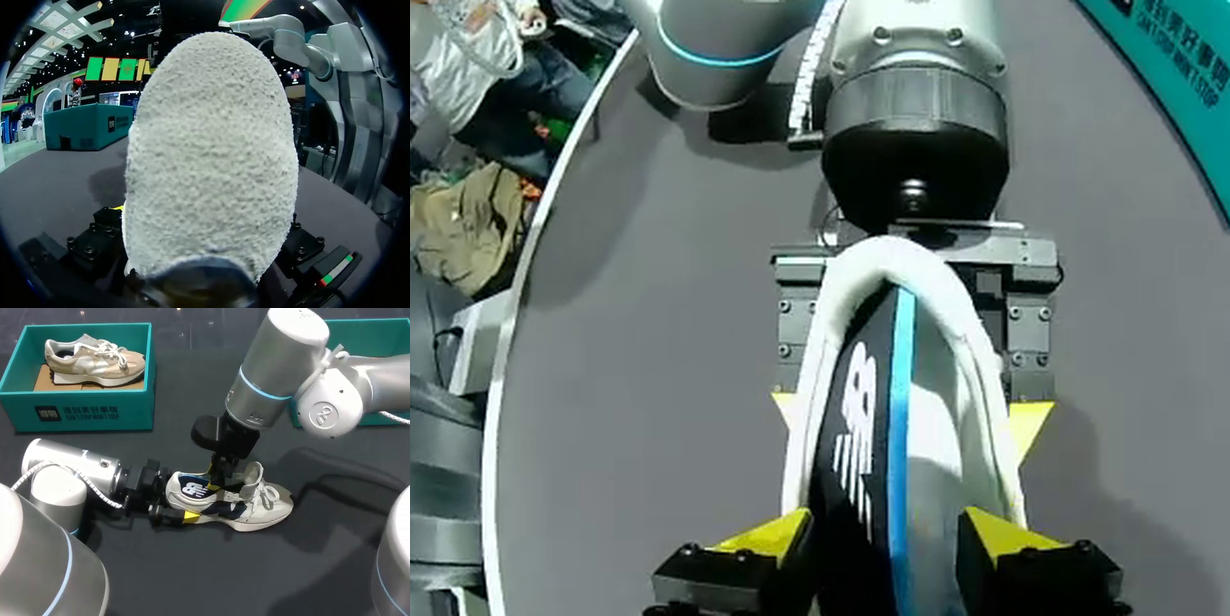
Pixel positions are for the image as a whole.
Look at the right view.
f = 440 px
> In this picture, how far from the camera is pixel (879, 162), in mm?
About 136 mm.
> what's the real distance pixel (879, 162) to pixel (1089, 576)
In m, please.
About 0.130 m.
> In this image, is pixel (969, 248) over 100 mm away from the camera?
Yes.
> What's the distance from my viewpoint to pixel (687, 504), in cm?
About 23.6 cm.
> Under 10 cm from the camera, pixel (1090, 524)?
No.
